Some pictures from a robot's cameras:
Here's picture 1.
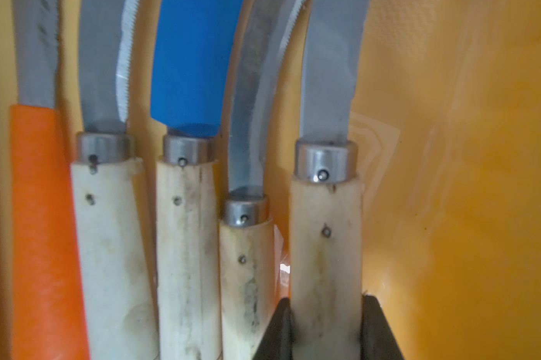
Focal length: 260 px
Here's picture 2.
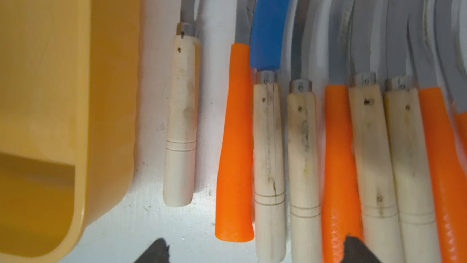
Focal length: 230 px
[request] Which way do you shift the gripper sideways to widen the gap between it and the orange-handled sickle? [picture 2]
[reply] Left.
